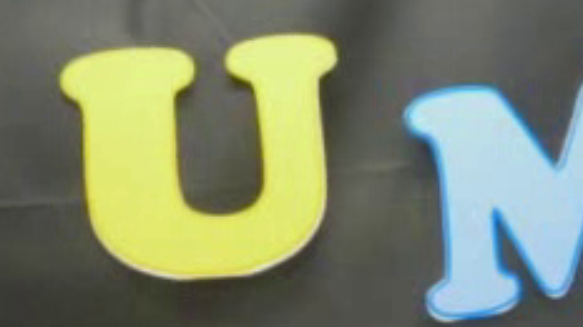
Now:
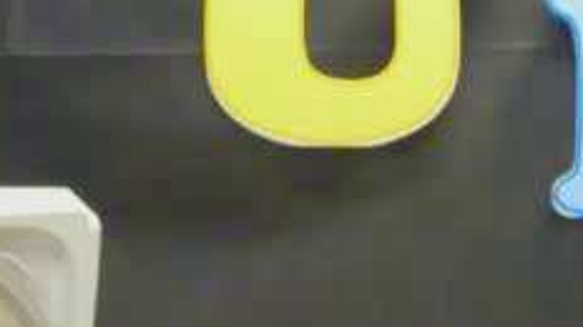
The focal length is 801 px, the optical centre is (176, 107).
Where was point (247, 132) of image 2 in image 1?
[132, 270]
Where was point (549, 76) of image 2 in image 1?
[415, 194]
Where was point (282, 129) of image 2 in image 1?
[165, 266]
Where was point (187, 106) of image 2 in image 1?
[75, 250]
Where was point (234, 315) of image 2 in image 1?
out of view
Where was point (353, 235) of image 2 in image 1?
out of view
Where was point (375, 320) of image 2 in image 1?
out of view
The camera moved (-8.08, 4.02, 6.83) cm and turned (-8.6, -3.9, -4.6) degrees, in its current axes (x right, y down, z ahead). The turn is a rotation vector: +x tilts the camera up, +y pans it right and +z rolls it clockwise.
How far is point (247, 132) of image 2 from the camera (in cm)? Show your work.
In image 1: (132, 270)
Lens distortion: too large to triangulate
Estimated depth ≈ 89.5 cm
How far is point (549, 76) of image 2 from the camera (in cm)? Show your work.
In image 1: (415, 194)
Lens distortion: too large to triangulate
Estimated depth ≈ 82.8 cm
